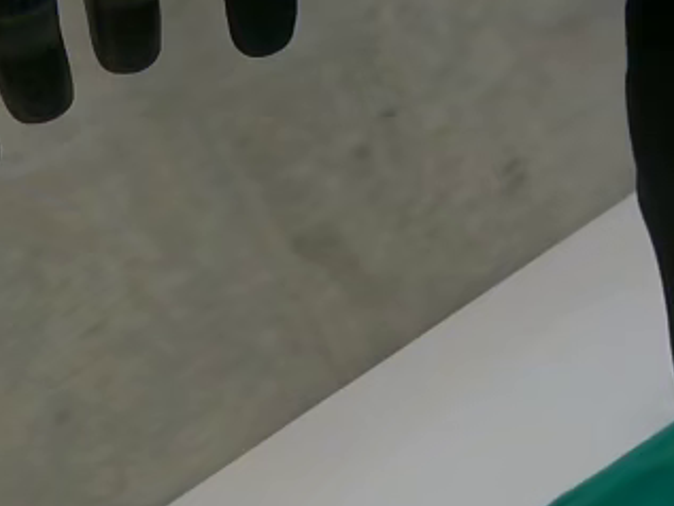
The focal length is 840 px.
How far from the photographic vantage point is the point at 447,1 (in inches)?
28.37

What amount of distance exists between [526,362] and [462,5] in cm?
33.0

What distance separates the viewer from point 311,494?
0.512 meters

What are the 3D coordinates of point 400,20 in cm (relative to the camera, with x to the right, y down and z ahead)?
(5.0, -18.5, 70.5)

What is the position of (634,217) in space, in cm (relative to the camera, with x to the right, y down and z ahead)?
(24.1, -2.7, 70.1)

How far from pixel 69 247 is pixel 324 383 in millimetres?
222

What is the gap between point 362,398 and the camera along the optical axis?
621 millimetres

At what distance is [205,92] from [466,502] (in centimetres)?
37.4

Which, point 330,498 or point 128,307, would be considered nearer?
point 330,498

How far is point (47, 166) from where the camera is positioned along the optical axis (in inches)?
23.70

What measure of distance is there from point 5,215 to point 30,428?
0.154m

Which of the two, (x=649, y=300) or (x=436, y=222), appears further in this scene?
(x=436, y=222)

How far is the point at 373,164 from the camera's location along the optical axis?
0.689m

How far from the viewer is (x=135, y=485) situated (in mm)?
606

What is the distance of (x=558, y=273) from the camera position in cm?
67.0

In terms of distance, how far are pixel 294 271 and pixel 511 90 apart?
0.808 feet

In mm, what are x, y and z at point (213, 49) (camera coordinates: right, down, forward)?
(-94, -152, 650)

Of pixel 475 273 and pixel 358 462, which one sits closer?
pixel 358 462

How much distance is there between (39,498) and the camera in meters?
0.582

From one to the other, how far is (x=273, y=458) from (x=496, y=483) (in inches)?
8.38

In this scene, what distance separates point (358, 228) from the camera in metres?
0.681
